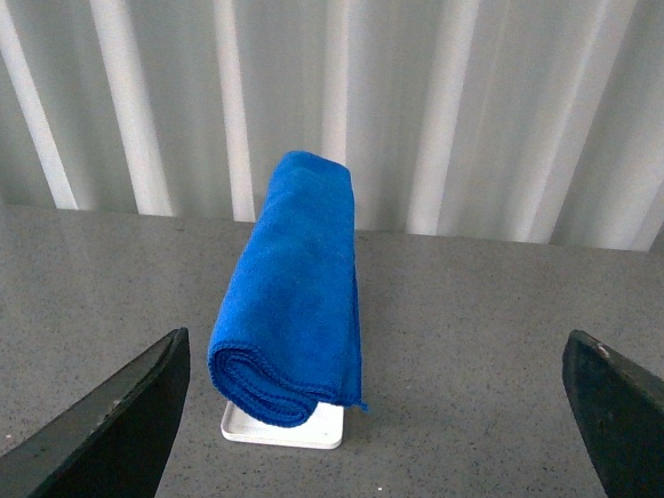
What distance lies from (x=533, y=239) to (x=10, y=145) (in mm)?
846

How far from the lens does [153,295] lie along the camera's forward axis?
22.18 inches

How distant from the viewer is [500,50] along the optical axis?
22.81 inches

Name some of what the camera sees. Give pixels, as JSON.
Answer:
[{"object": "flat white tray", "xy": [279, 433]}]

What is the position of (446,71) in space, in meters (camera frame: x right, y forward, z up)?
(0.147, 0.587, 0.229)

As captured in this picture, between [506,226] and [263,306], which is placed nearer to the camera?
[263,306]

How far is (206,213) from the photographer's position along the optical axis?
75.6 centimetres

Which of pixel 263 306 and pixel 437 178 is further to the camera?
pixel 437 178

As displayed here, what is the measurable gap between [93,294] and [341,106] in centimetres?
40.0

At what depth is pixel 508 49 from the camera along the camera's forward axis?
1.907 ft

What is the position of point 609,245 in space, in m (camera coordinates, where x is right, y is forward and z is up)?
(0.441, 0.720, 0.006)

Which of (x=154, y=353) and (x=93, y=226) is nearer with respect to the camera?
(x=154, y=353)

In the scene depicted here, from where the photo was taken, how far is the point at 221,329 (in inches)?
10.94

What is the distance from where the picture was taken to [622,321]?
1.848ft

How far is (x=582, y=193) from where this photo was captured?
0.70m

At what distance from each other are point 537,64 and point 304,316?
491 mm

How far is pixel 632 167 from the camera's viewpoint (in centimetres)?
65.5

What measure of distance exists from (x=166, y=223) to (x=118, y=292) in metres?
0.19
